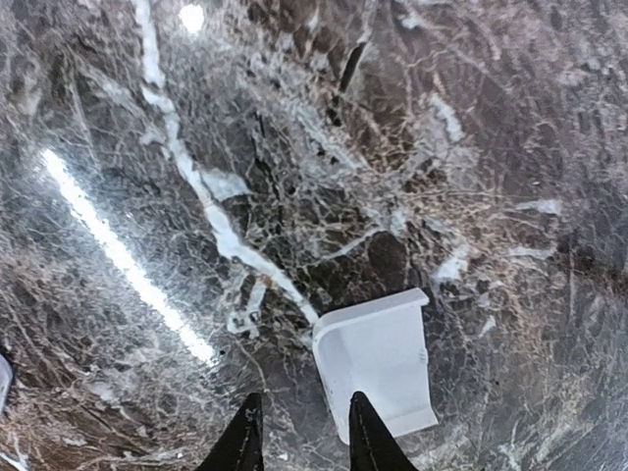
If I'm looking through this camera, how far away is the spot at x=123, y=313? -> 99 mm.
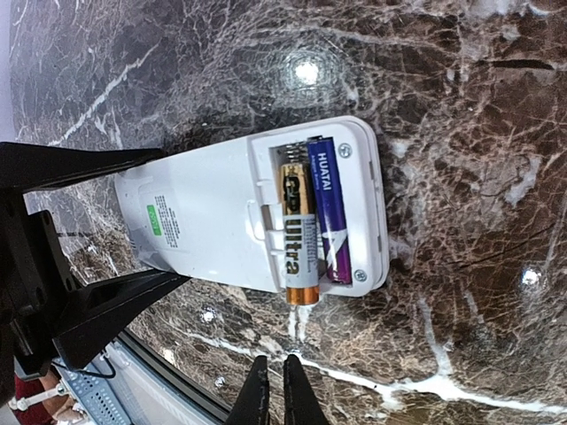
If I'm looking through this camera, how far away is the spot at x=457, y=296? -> 83 mm.
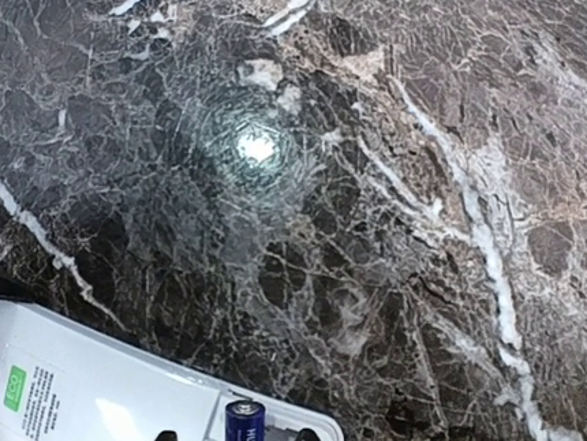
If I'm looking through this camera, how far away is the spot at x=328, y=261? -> 140 mm.
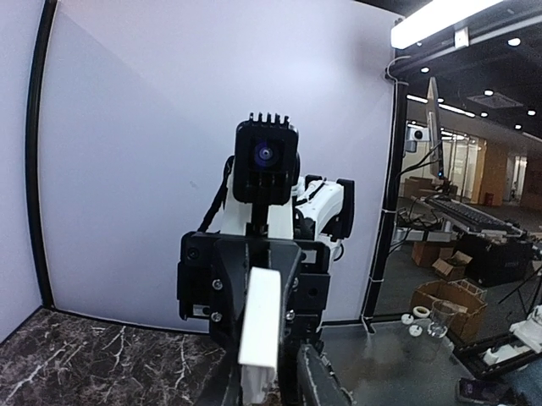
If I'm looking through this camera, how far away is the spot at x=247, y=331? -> 75 mm.
